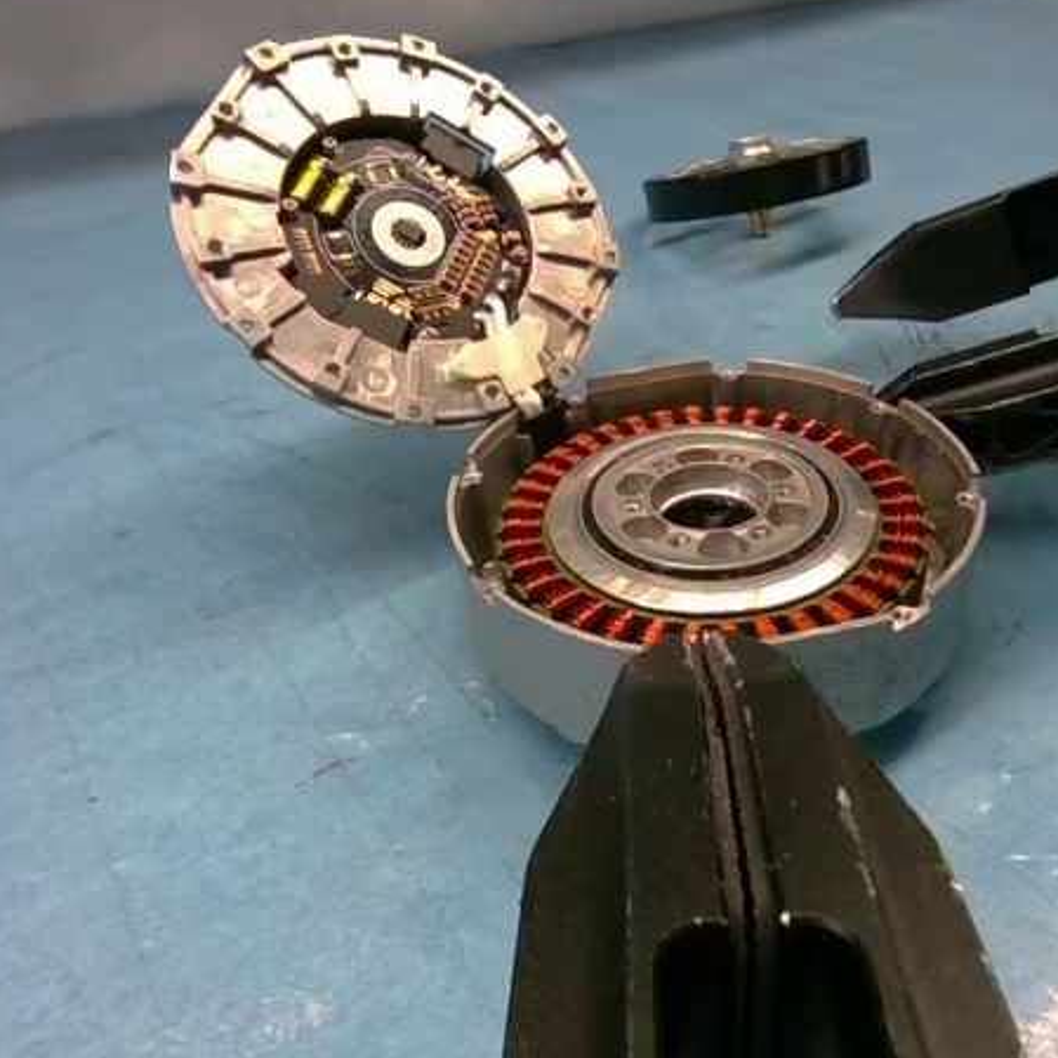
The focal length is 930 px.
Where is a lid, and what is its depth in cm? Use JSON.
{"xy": [392, 227], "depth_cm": 19.7}
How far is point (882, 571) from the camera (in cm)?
15.5
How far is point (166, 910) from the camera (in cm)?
14.7
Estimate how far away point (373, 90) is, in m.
0.20
